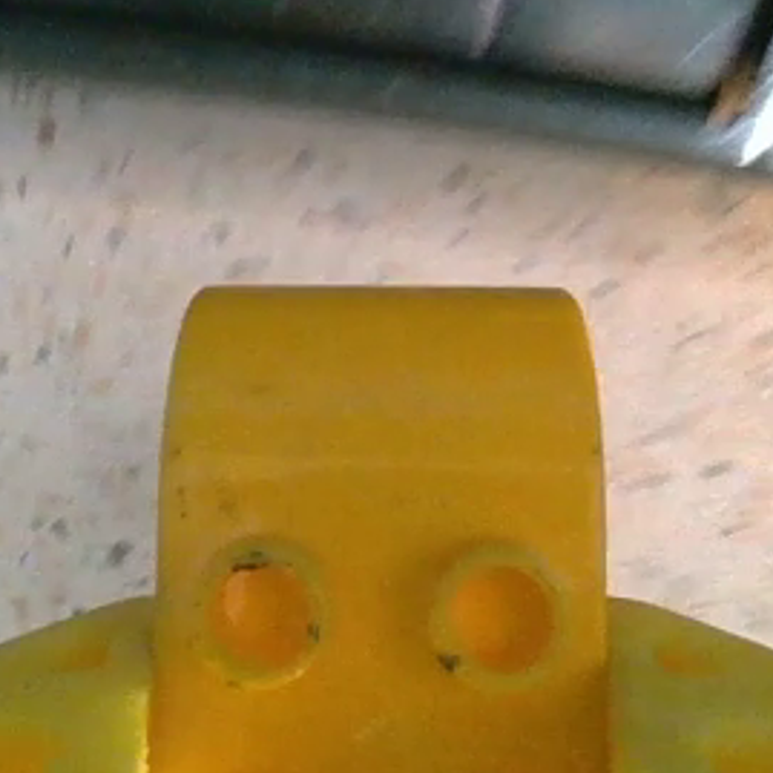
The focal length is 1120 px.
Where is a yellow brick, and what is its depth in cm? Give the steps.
Position in the image: (380, 725)
Opposite edges: (159, 616), (602, 616)
Span in pixels = 602 - 159 = 443 px
Physical span ≈ 2.9 cm
Depth = focal length × physical span / span in pixels = 1120 × 2.9 / 443 = 7.3 cm
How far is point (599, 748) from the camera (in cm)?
7.3
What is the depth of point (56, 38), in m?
0.123
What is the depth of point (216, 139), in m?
0.156
